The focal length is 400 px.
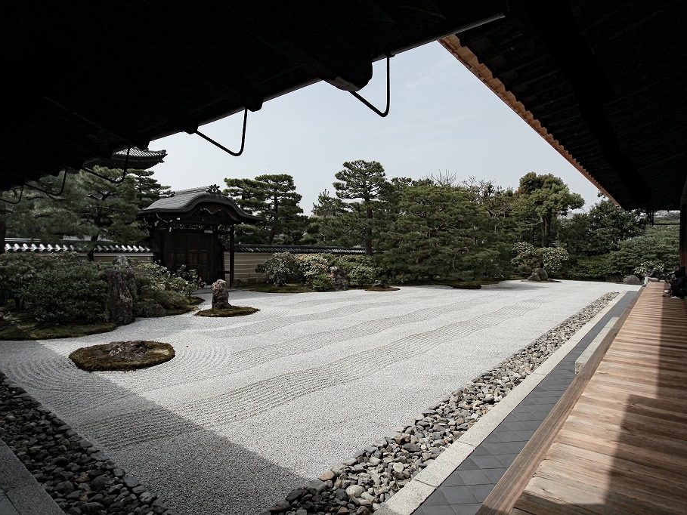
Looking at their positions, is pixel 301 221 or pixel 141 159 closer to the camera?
pixel 141 159

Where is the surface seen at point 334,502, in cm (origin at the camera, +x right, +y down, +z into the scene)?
(-6, 150, 245)

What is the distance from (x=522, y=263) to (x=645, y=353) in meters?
20.0

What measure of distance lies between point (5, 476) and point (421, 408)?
3209 millimetres

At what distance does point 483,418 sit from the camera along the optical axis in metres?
3.49

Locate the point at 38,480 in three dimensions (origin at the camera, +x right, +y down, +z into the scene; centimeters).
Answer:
(-205, 150, 261)

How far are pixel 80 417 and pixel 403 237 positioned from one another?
14660 millimetres

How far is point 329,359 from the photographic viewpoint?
216 inches

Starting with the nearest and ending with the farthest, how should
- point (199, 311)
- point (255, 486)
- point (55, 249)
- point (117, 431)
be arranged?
1. point (255, 486)
2. point (117, 431)
3. point (199, 311)
4. point (55, 249)

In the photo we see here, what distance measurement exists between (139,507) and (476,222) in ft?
57.0

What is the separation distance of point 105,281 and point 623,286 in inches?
783

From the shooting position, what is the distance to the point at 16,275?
26.0 feet

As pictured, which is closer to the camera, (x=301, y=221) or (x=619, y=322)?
(x=619, y=322)

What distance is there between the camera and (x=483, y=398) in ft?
13.6

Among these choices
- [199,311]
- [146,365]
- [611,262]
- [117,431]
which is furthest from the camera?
[611,262]

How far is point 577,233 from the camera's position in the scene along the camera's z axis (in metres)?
24.5

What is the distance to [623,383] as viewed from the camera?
3.36 m

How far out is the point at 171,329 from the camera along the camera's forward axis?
24.3 feet

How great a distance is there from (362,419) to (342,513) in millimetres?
1257

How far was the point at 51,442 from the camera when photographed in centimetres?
312

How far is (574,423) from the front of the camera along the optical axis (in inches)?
108

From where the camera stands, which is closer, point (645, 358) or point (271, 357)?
point (645, 358)

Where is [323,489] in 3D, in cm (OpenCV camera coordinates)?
(-13, 149, 256)
